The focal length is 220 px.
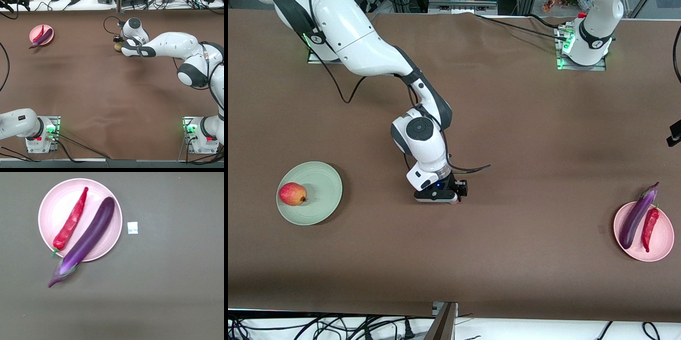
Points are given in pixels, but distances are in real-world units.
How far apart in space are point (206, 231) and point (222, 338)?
285 mm

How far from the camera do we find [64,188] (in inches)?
21.48

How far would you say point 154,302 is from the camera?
1.808ft

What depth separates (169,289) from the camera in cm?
55.1

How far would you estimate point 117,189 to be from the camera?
1.821 feet

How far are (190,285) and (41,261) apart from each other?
381mm

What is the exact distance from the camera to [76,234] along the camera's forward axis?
1.809 feet

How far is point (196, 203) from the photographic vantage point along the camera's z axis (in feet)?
1.80

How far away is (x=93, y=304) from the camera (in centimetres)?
55.5

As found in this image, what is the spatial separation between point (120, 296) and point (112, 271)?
66 millimetres

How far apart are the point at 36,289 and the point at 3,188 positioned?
0.26m

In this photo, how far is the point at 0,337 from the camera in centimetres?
55.9

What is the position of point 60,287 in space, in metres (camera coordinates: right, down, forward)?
(-0.129, 0.078, 0.557)

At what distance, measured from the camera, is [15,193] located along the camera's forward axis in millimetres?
559

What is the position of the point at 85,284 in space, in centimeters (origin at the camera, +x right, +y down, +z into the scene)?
(-6.7, 7.1, 55.5)

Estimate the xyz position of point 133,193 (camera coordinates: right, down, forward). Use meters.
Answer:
(0.055, -0.158, 0.554)

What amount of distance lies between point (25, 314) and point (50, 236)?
0.674 ft

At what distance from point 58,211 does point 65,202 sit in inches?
1.06
